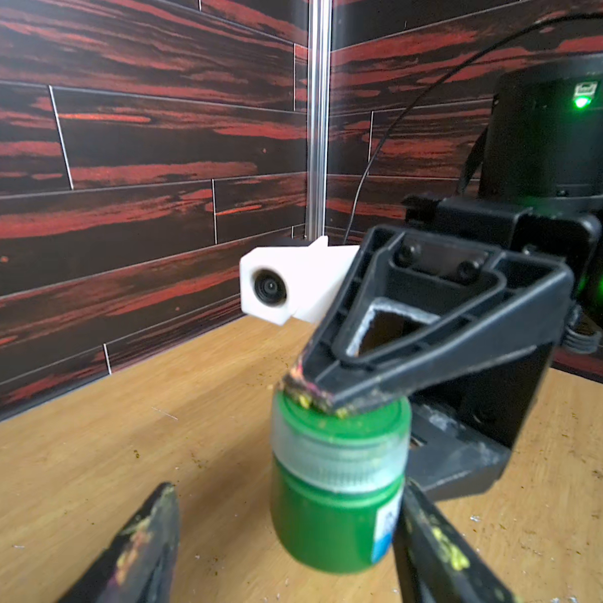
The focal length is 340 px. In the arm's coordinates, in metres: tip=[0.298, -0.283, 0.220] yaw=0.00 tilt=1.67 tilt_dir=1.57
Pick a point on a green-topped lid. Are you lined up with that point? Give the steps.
Green-topped lid: pixel (338, 432)
Spot straight below the gripper: (278, 495)
Gap right in the image ≈ 0.014 m
Gap up in the image ≈ -0.010 m, after correcting for the viewing angle (in raw pixels, the point is above the landing spot)
Image right, in the arm's axes = (cos(yaw), sin(yaw)) = (cos(0.00), sin(0.00)) = (1.000, 0.000)
Image up, in the arm's axes = (-sin(yaw), cos(yaw)) = (0.000, 1.000)
Move = gap right × image right + gap up × image up = 0.014 × (1.000, 0.000) + (-0.010) × (0.000, 1.000) = (0.014, -0.010) m
Goal = tip + move = (0.298, -0.283) + (0.014, -0.010) = (0.312, -0.293) m
Distance to move = √(0.014² + (-0.010)²) = 0.017 m
Lined up (within 0.02 m)? 0.017 < 0.02, so yes
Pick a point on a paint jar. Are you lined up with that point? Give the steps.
Paint jar: pixel (332, 511)
Spot straight below the gripper: (278, 495)
Gap right in the image ≈ 0.012 m
Gap up in the image ≈ -0.014 m
Image right, in the arm's axes = (cos(yaw), sin(yaw)) = (cos(0.00), sin(0.00)) = (1.000, 0.000)
Image up, in the arm's axes = (-sin(yaw), cos(yaw)) = (0.000, 1.000)
Move = gap right × image right + gap up × image up = 0.012 × (1.000, 0.000) + (-0.014) × (0.000, 1.000) = (0.012, -0.014) m
Goal = tip + move = (0.298, -0.283) + (0.012, -0.014) = (0.310, -0.297) m
Distance to move = √(0.012² + (-0.014)²) = 0.018 m
Lined up (within 0.02 m)? 0.018 < 0.02, so yes
